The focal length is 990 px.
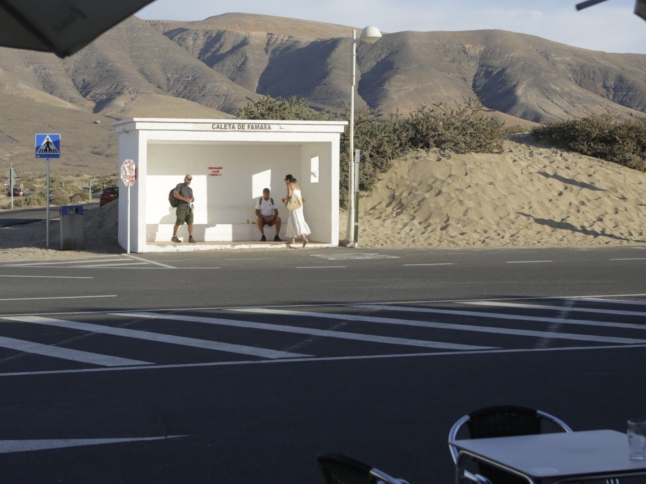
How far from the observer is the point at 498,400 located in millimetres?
8122

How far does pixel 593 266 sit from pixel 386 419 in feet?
45.7

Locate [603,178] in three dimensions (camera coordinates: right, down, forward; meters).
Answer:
(9.30, -2.11, 32.96)

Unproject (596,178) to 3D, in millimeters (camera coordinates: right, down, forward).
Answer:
(9046, -2121, 32920)

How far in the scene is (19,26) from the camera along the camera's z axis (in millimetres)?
4588

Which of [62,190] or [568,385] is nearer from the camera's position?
[568,385]

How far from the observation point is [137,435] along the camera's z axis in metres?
7.01

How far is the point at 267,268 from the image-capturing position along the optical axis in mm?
19847

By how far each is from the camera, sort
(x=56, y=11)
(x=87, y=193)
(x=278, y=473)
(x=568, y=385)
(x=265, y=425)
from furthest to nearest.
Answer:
(x=87, y=193) → (x=568, y=385) → (x=265, y=425) → (x=278, y=473) → (x=56, y=11)

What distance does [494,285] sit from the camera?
55.0 feet

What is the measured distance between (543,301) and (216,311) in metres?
4.81

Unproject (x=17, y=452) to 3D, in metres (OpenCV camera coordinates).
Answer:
(-2.01, 1.39, 6.56)

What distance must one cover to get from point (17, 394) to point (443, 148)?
88.7 ft

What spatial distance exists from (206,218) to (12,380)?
1757 centimetres

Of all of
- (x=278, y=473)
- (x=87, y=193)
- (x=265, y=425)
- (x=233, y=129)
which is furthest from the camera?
(x=87, y=193)

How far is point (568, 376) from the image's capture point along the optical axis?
9111 millimetres

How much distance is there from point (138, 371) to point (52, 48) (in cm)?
507

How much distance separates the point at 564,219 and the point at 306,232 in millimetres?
8739

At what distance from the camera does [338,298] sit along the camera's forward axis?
1483cm

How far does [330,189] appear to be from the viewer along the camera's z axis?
25.6m

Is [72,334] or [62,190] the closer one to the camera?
[72,334]

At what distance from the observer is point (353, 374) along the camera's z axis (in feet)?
30.0

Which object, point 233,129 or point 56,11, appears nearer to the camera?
point 56,11
